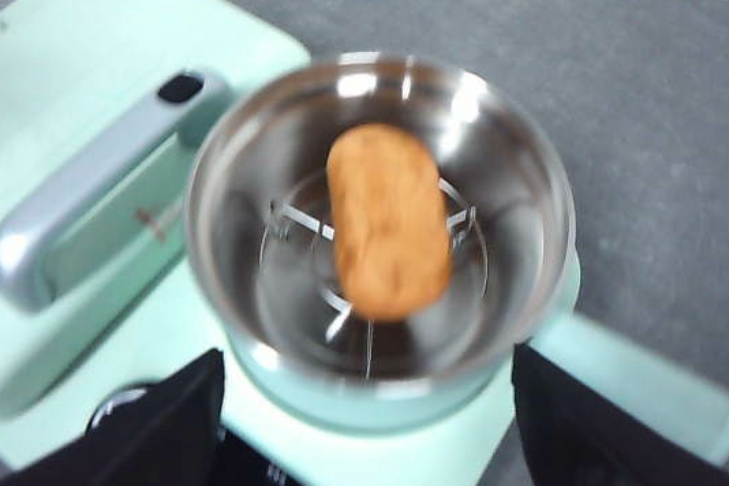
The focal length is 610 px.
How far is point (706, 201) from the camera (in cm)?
41.9
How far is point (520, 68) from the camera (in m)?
0.470
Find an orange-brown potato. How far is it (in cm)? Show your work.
Location: (389, 238)
Opposite edges: (334, 227), (447, 217)
Span in the image = sqrt((447 - 334)**2 + (227 - 217)**2) = 113 px
Real span ~ 4.7 cm
Depth = focal length * real span / span in the image = 610 * 4.7 / 113 = 25.4 cm
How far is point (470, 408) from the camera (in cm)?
29.2
